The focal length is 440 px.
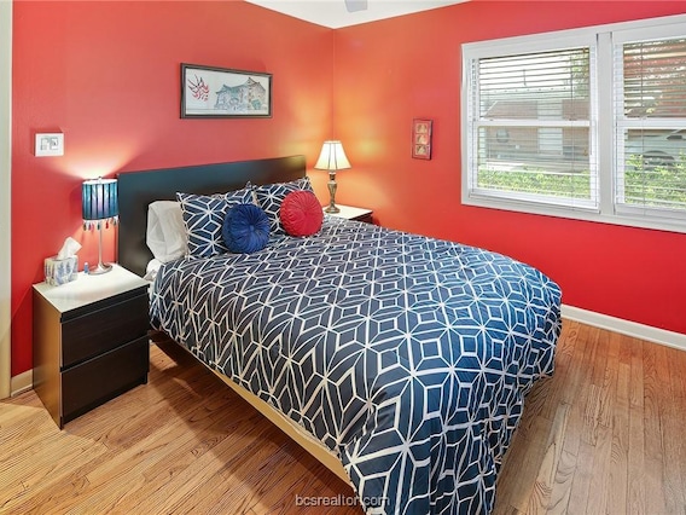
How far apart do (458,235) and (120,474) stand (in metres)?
3.09

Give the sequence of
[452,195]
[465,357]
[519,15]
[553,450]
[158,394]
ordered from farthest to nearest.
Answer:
[452,195]
[519,15]
[158,394]
[553,450]
[465,357]

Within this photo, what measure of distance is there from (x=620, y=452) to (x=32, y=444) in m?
2.77

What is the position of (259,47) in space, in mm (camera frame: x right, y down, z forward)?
(-707, -1766, 3705)

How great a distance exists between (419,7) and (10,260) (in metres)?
3.54

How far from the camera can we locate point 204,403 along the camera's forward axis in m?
2.43

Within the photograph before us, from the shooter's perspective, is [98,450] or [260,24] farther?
[260,24]

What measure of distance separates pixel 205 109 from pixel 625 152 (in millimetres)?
3040

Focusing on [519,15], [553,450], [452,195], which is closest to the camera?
[553,450]

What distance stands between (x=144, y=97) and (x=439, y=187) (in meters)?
2.49

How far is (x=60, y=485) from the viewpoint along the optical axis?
1857 millimetres

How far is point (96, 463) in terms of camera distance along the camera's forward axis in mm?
1981

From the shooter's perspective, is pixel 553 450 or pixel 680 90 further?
pixel 680 90

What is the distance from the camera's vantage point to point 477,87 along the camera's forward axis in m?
3.68

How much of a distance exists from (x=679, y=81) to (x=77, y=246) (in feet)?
12.5

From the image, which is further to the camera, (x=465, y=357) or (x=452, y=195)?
(x=452, y=195)

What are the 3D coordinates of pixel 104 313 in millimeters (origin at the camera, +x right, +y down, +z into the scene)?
(-1255, 295, 2313)

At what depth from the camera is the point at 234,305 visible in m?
2.16

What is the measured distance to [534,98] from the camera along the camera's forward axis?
341cm

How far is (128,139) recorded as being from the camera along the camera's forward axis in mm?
2897

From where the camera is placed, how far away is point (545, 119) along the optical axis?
133 inches

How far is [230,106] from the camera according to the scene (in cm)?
353

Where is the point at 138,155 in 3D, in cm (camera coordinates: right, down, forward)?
(-138, -69, 297)
